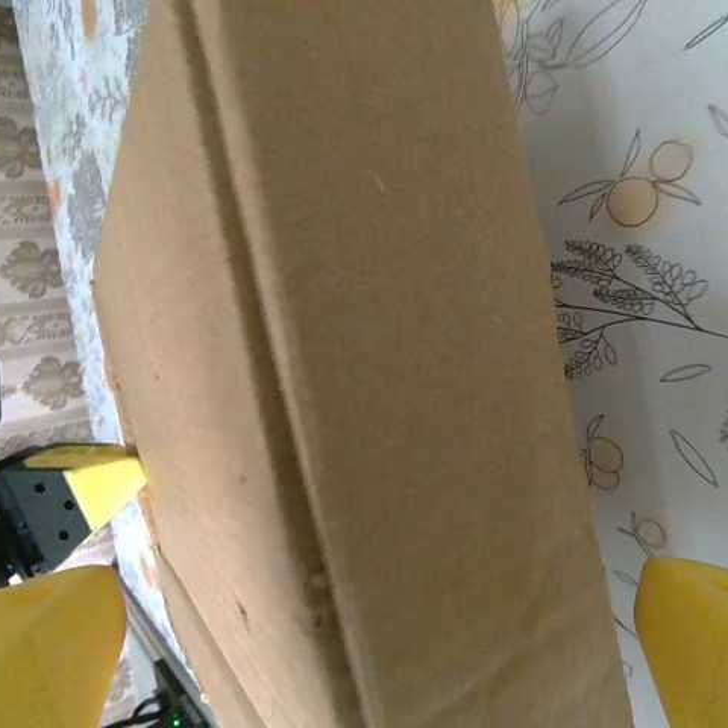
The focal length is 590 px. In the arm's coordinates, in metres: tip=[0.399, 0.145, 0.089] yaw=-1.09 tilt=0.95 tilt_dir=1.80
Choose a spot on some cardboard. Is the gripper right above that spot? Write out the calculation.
Cardboard: at (323, 281)
Spot straight below the gripper: (640, 465)
Gap right in the picture ≈ 0.004 m
Gap up in the picture ≈ 0.050 m
Picture right, in the arm's axes = (cos(yaw), sin(yaw)) = (cos(-1.09), sin(-1.09)) = (0.462, -0.887)
Picture up, in the arm's axes = (-sin(yaw), cos(yaw)) = (0.887, 0.462)
Move = gap right × picture right + gap up × picture up = 0.004 × (0.462, -0.887) + 0.050 × (0.887, 0.462) = (0.046, 0.020) m
Goal = tip + move = (0.399, 0.145) + (0.046, 0.020) = (0.445, 0.165) m
Length of the move = √(0.046² + 0.020²) = 0.050 m
Lined up (within 0.02 m)? 0.050 ≥ 0.02, so no
